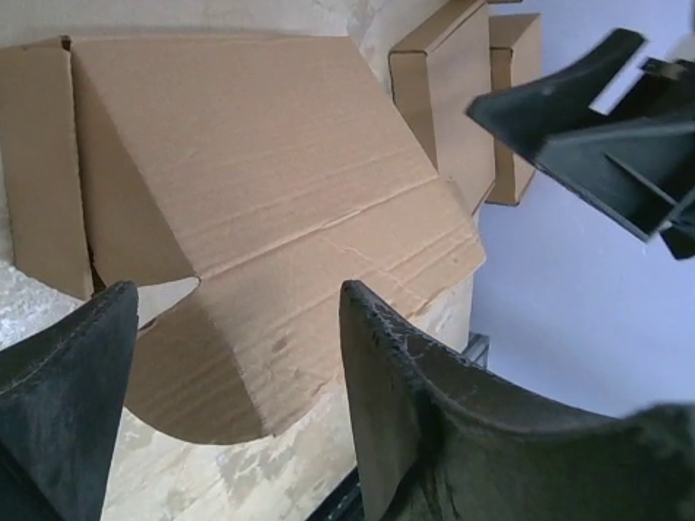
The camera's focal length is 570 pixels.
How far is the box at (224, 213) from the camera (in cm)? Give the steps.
Actual size ≈ 14.1 cm
Endpoints: (107, 37), (337, 382)
Size in pixels = √((337 - 107)² + (382 - 37)²) = 415 px
Distance = focal length · actual size / size in pixels = 570 · 14.1 / 415 = 19.4 cm
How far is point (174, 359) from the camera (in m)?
0.169
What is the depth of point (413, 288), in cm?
23.5
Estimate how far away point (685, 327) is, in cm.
62.1
